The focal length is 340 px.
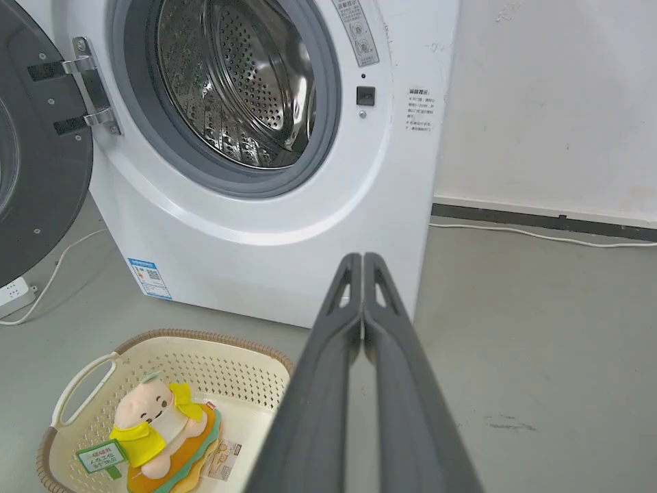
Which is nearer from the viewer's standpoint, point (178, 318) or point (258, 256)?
point (258, 256)

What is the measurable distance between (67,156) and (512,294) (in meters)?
0.893

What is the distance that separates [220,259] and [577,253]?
2.981ft

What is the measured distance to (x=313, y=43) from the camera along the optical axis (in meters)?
0.380

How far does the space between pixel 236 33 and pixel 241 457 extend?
814 mm

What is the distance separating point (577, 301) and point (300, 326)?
63.8 centimetres

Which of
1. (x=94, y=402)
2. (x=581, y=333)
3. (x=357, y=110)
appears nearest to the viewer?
(x=357, y=110)

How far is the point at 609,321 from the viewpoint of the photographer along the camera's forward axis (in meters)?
0.680

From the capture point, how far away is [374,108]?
0.405 meters

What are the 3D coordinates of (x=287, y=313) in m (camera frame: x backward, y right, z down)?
(-0.675, -0.082, 0.133)

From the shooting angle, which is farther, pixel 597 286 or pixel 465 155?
pixel 465 155

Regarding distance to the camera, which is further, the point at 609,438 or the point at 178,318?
the point at 178,318

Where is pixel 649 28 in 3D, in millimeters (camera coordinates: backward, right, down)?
(-621, 676, -461)

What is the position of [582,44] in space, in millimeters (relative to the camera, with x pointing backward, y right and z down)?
(-679, 559, -447)

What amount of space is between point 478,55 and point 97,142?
2.649 ft

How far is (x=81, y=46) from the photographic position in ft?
1.569

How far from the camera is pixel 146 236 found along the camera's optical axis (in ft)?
2.151

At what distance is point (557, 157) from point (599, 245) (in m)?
0.285

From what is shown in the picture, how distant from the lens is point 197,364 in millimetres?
573

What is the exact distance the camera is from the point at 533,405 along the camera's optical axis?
558 mm

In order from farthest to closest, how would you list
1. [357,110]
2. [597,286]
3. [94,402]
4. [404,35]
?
[597,286] > [94,402] > [357,110] > [404,35]

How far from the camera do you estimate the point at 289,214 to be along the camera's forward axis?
0.542m

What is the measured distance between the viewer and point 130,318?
783 millimetres
